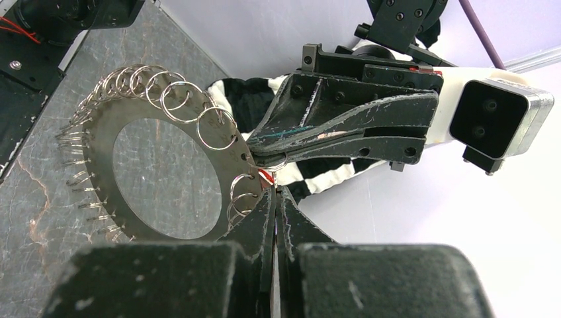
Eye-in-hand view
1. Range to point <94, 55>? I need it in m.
Approximately 0.452m
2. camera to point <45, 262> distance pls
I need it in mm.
Approximately 336mm
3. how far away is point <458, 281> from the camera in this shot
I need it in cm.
Approximately 3.1cm
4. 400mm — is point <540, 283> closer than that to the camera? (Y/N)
N
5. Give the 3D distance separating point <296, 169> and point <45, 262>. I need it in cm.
Approximately 50.3cm
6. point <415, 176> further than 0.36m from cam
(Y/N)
Y
